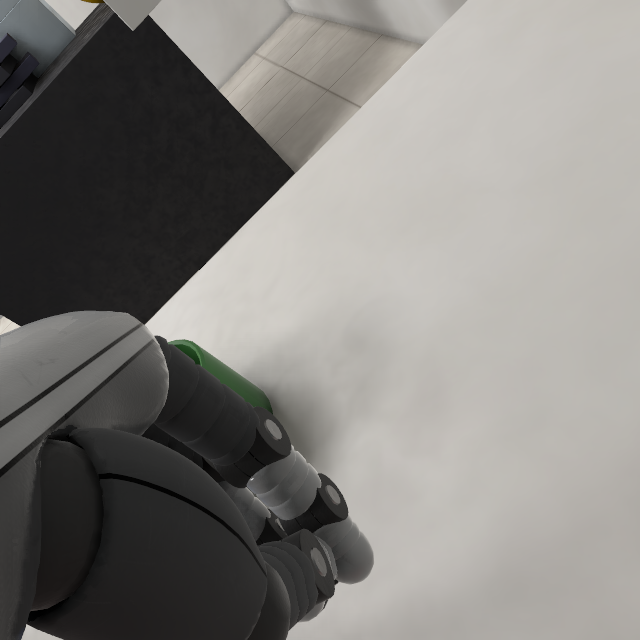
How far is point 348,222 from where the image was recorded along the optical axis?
37.7cm

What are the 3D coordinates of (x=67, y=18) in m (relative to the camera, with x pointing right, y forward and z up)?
(-1.213, 2.877, 1.449)

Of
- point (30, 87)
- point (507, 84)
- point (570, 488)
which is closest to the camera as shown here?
point (570, 488)

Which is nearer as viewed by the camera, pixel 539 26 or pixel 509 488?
pixel 509 488

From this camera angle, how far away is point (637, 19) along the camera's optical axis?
31.2 cm

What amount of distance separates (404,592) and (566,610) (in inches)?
2.29

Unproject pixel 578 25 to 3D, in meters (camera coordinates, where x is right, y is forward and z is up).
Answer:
(0.147, 0.341, 0.168)

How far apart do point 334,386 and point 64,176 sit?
1842mm

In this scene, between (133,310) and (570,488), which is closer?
(570,488)

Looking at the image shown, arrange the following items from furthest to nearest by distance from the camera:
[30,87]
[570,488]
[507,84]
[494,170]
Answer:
[30,87], [507,84], [494,170], [570,488]

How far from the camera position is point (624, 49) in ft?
1.003

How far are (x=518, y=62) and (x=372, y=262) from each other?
0.151 meters

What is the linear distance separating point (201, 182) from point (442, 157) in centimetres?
180.0

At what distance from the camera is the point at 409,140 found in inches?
15.16

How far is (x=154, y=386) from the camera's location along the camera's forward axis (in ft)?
0.380

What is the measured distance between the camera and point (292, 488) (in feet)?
0.513

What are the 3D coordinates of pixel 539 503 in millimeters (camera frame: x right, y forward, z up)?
(76, 206, -63)

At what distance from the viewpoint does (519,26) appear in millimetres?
378

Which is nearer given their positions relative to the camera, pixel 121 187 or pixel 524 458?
pixel 524 458

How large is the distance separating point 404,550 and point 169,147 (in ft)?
6.285

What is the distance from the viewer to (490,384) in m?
0.245

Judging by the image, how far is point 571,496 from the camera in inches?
7.91

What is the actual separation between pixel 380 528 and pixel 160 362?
0.150 m
